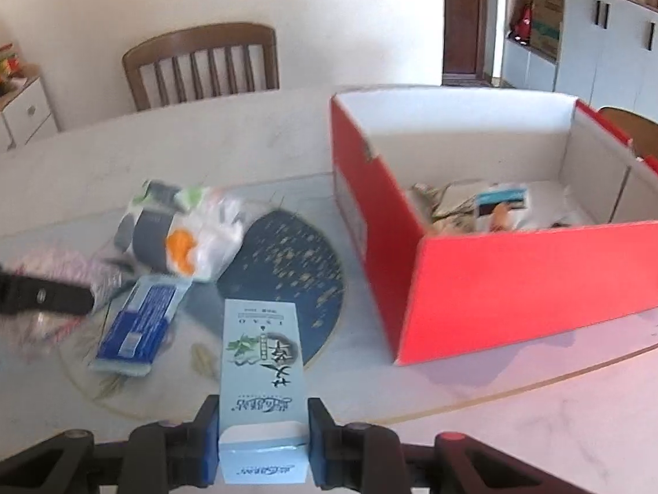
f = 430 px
Input: Is the pale blue carton @ (262, 373) small enough across to fit a 6 cm opening?
Output: Yes.
Input: Which is the more distant of the pale blue carton @ (262, 373) and the blue flat packet @ (140, 330)?
Output: The blue flat packet.
